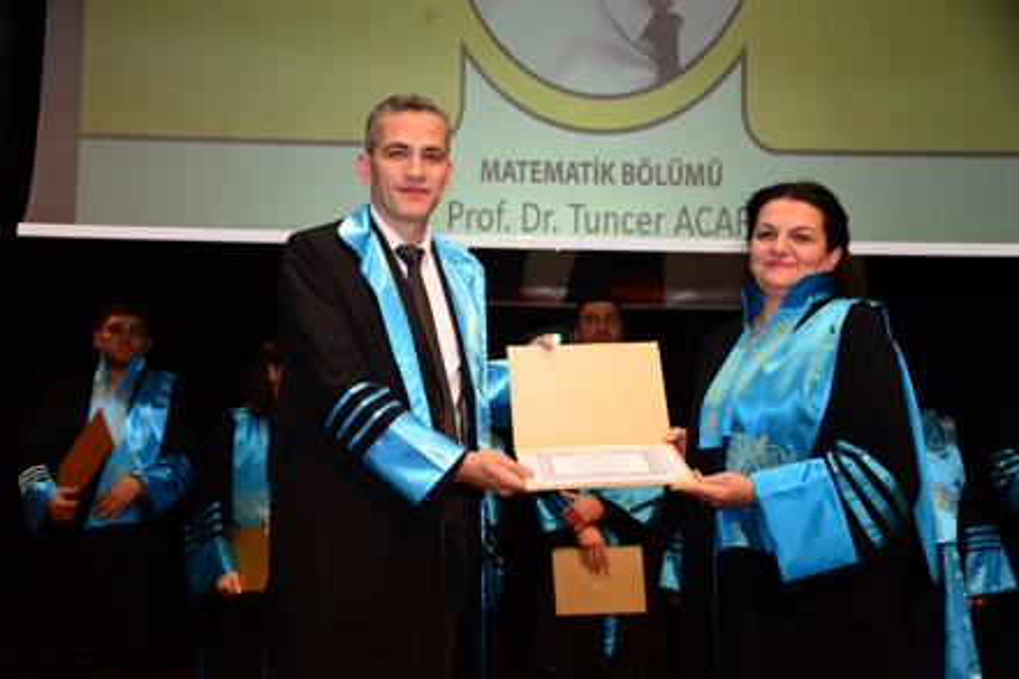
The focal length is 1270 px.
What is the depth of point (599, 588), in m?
4.44
